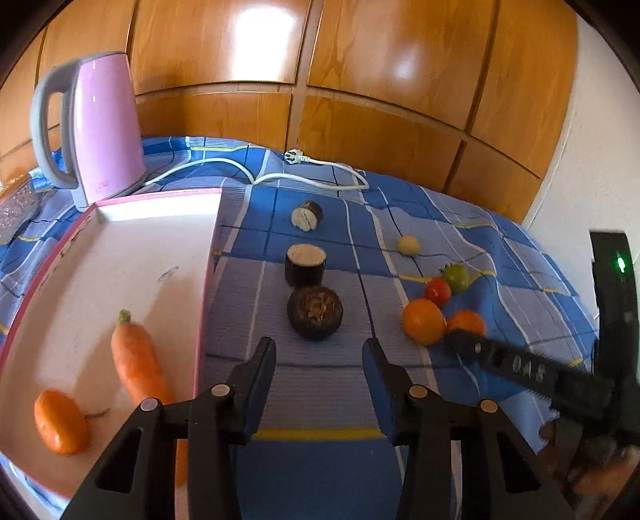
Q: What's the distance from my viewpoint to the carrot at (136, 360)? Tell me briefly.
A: It's 10.1 centimetres away.
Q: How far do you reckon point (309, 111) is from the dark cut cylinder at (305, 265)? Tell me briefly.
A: Approximately 37.3 centimetres.
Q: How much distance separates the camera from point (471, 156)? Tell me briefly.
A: Around 46.1 centimetres.
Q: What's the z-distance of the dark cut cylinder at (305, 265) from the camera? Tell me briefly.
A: 19.6 centimetres or so.
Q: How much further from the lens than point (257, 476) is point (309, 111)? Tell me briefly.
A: Close to 30.2 centimetres.
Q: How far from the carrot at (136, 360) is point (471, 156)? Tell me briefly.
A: About 68.6 centimetres, straight-line.
